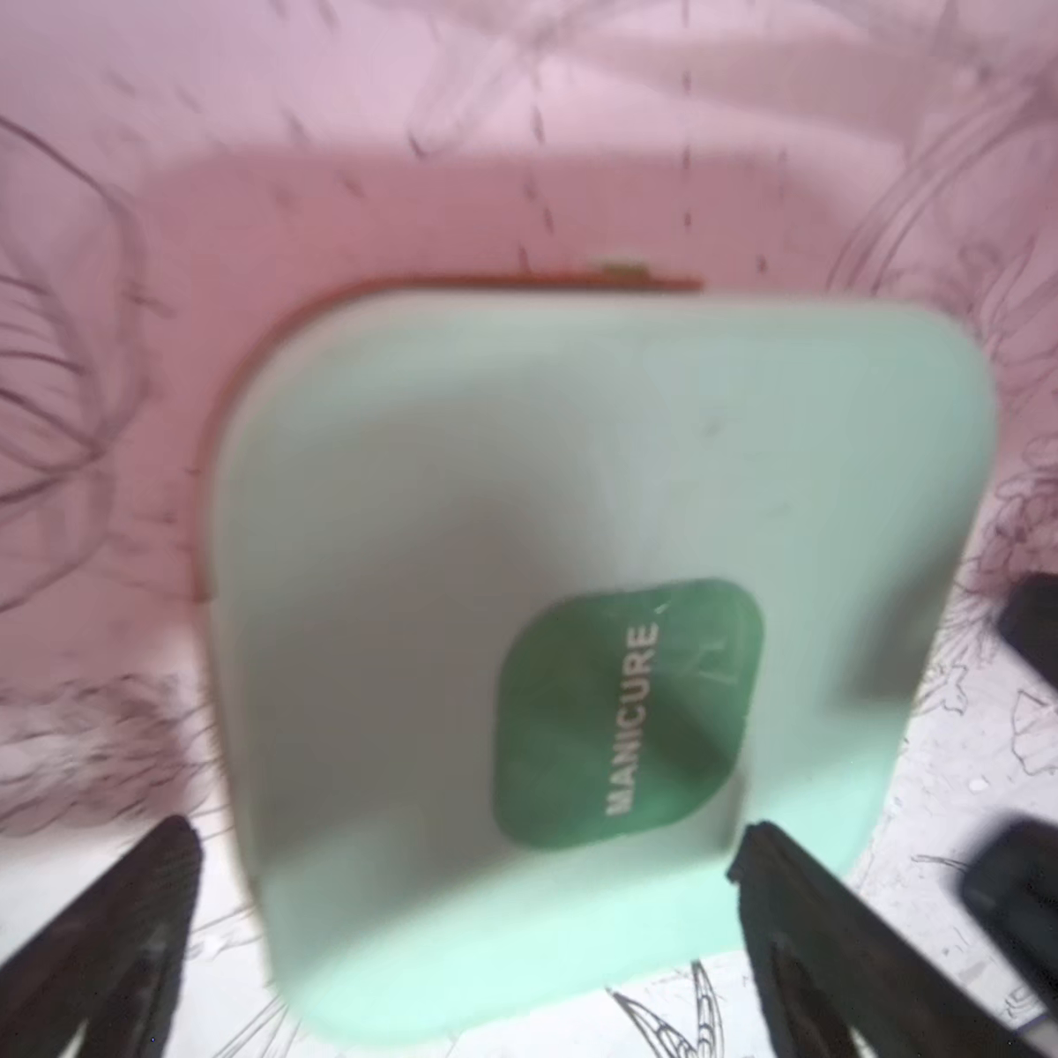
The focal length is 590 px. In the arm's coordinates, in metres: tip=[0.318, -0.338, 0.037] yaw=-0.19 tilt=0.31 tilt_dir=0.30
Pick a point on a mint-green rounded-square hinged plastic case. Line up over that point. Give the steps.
Mint-green rounded-square hinged plastic case: pixel (599, 681)
Spot straight below the gripper: (473, 855)
Offset right in the image ~ 0.015 m
Offset up in the image ~ 0.033 m
Image right, in the arm's axes = (cos(yaw), sin(yaw)) = (cos(-0.19), sin(-0.19)) = (0.982, -0.189)
Image up, in the arm's axes = (-sin(yaw), cos(yaw)) = (0.189, 0.982)
Move = offset right * image right + offset up * image up = 0.015 * (0.982, -0.189) + 0.033 * (0.189, 0.982) = (0.021, 0.030) m
Goal = tip + move = (0.318, -0.338) + (0.021, 0.030) = (0.339, -0.308) m
Distance to move = sqrt(0.021**2 + 0.030**2) = 0.037 m
Already lined up (within 0.02 m)? 0.037 >= 0.02, so no
